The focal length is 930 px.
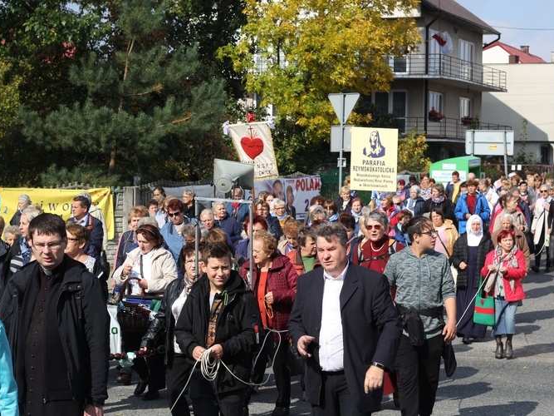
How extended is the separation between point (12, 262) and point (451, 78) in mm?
43977

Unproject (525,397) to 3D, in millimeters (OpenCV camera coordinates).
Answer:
(2378, 1809, 8876)

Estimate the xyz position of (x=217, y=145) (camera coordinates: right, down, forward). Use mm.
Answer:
(-1866, -1957, 28921)

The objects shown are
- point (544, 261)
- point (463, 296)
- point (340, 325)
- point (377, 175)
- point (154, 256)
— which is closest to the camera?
point (340, 325)

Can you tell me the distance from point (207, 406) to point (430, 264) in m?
2.21

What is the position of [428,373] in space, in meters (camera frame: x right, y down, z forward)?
(1.18, 1.29, 7.22)

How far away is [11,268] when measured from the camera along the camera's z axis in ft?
28.6

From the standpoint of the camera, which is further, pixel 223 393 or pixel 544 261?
pixel 544 261

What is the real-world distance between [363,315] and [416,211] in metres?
14.4

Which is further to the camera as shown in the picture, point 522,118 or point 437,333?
point 522,118

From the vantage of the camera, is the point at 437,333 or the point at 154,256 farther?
the point at 154,256

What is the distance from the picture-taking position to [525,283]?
1825cm

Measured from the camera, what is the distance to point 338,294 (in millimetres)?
5633

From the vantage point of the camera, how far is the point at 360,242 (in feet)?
30.7

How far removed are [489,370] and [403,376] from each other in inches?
142

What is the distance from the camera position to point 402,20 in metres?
37.2

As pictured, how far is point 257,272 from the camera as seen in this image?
7976 millimetres

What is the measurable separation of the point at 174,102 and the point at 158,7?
2.49m

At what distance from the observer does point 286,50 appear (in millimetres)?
34656

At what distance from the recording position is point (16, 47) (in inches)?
902

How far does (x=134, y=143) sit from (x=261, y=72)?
14543mm

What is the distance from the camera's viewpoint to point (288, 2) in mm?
34406

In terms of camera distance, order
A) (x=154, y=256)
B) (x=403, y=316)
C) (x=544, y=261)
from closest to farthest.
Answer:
(x=403, y=316)
(x=154, y=256)
(x=544, y=261)
